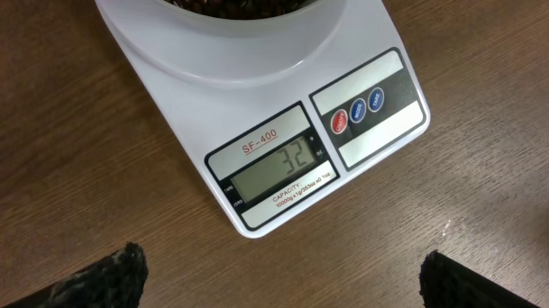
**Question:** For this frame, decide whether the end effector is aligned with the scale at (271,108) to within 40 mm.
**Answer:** yes

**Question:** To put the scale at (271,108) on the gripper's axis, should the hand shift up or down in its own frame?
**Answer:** up

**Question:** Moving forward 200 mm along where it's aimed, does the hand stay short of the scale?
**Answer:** no

